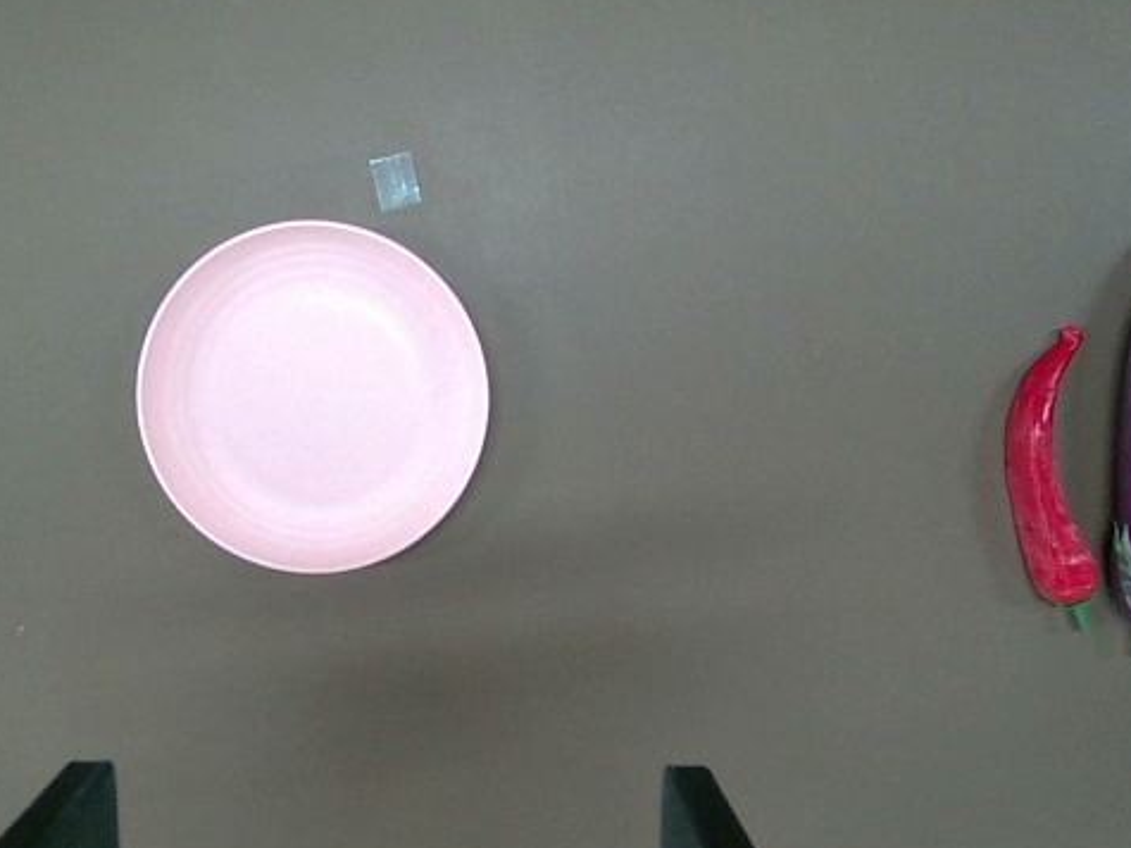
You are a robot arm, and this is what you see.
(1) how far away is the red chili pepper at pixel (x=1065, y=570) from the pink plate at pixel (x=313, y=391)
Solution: Best guess: 44.6 cm.
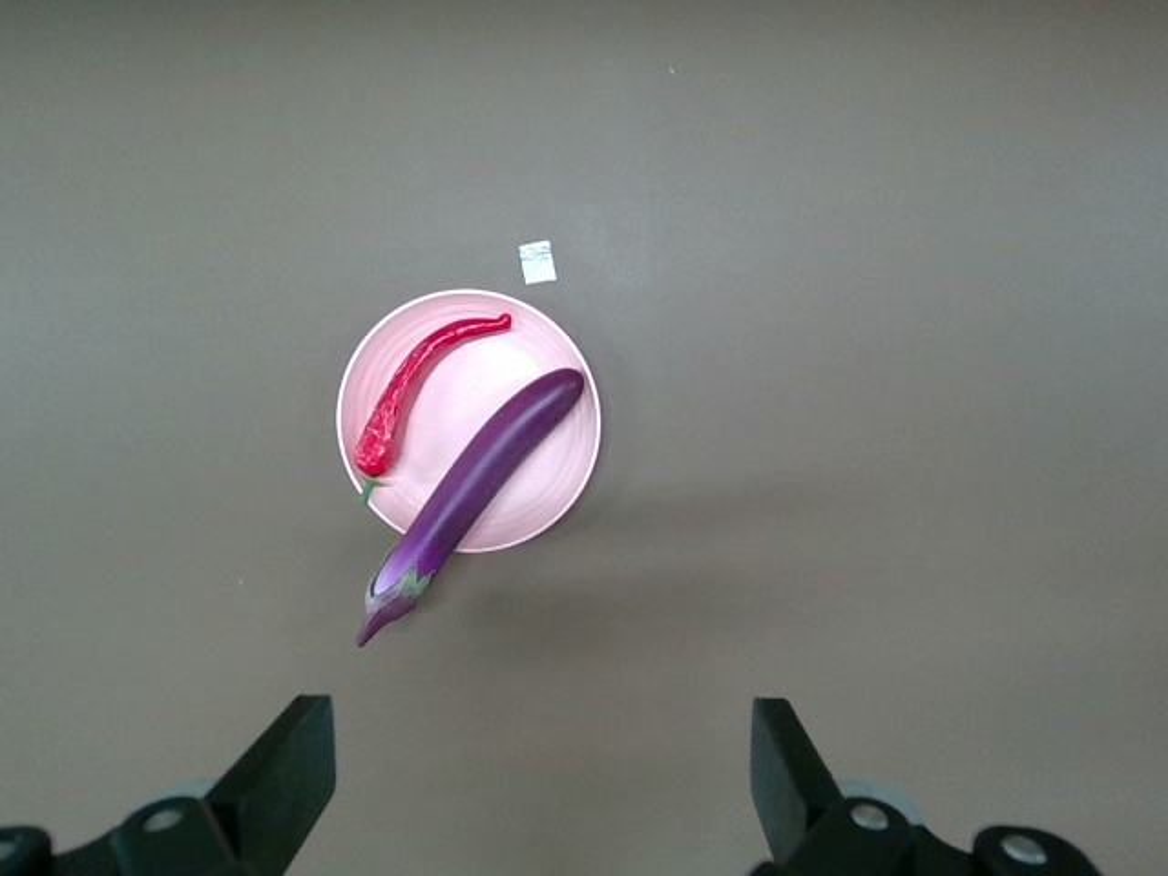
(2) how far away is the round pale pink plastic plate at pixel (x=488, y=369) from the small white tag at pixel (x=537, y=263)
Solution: Best guess: 8.9 cm.
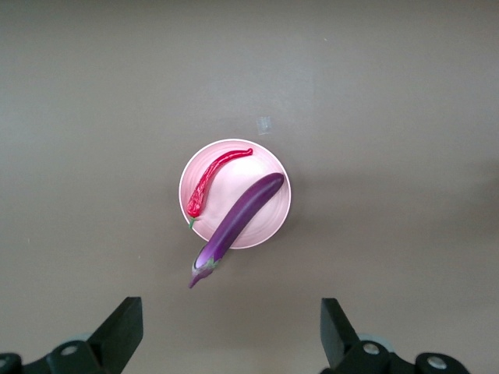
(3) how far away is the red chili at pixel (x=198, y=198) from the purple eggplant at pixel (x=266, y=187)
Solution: Best guess: 12.0 cm.
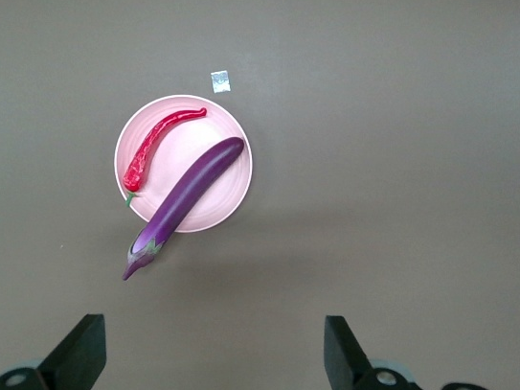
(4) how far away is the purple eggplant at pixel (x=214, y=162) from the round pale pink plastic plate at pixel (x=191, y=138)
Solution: Best guess: 6.2 cm.
